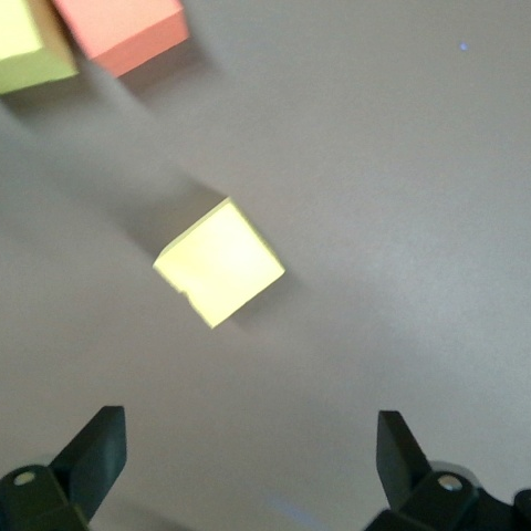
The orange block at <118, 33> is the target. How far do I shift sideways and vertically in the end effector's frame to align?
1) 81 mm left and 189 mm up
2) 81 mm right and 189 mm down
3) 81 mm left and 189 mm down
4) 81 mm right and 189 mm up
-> 1
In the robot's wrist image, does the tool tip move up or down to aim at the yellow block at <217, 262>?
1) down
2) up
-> 2
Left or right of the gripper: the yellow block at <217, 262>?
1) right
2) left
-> 2
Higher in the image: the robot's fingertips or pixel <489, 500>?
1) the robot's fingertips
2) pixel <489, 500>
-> 1
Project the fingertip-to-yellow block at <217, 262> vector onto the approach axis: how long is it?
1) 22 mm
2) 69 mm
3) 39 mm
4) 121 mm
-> 4
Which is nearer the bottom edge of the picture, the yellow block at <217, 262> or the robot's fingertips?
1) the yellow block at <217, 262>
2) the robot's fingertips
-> 2
